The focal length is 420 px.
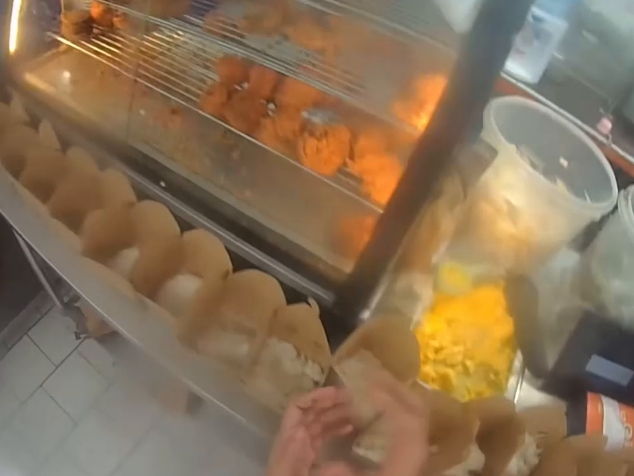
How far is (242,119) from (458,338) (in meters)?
0.48

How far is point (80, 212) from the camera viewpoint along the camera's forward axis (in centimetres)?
55.0

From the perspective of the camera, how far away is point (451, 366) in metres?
0.63

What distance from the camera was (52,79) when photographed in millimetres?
642

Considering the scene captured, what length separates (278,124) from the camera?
56.8 centimetres

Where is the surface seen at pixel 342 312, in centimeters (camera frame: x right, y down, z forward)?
(3.2, 9.5, 52.3)

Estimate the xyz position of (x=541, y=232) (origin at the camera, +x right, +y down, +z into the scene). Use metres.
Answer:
(0.394, -0.006, 0.653)

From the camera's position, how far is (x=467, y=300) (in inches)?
26.48

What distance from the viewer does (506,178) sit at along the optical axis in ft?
2.31

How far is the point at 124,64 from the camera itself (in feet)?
2.20

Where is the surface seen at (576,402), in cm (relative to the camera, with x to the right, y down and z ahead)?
(46.4, 30.0, 59.6)

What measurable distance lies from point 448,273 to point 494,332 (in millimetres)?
135

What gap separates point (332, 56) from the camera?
0.57 m

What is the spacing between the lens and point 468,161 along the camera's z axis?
0.64 metres
